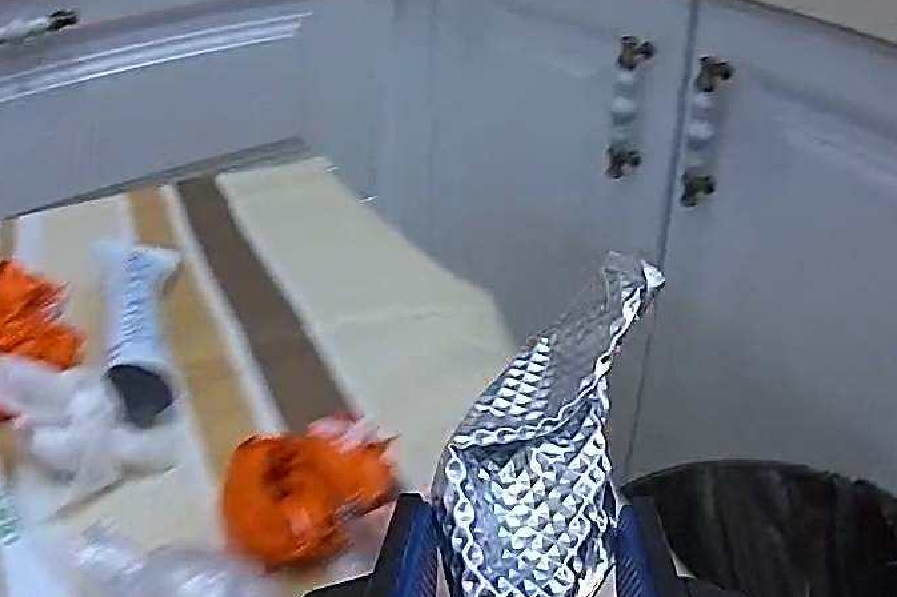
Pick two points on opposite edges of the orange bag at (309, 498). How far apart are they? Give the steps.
Actual size ≈ 4.1 cm
Edges: (294, 432), (324, 562)
Size in the image = √((324 - 294)² + (562 - 432)²) = 133 px
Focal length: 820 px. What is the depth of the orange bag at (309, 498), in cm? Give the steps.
Distance from the camera = focal length · actual size / size in the image = 820 · 4.1 / 133 = 25.3 cm
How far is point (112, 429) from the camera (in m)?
0.27
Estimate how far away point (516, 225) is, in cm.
82.4
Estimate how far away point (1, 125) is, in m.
0.62
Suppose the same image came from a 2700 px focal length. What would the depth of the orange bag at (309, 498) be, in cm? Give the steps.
Distance from the camera = focal length · actual size / size in the image = 2700 · 4.1 / 133 = 83.2 cm
